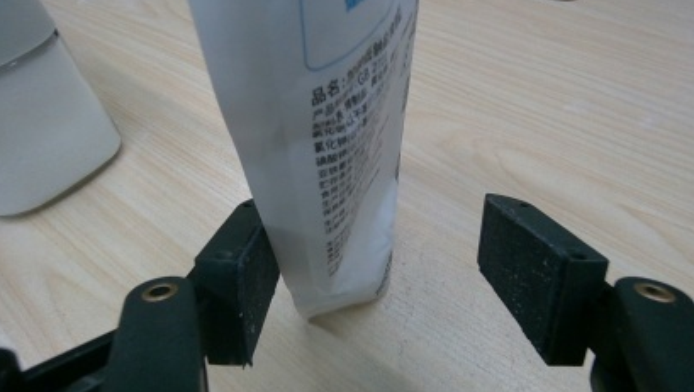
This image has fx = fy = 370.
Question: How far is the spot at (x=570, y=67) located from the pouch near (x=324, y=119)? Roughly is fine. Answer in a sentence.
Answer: It's about 29 centimetres.

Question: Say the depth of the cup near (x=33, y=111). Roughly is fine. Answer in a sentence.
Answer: I'd estimate 16 centimetres.

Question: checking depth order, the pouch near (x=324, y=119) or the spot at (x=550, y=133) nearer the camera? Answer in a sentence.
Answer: I'd say the pouch near (x=324, y=119).

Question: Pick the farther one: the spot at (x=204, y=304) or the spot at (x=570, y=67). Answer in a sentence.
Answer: It would be the spot at (x=570, y=67).

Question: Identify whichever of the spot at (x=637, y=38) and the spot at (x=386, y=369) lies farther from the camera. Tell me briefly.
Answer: The spot at (x=637, y=38).

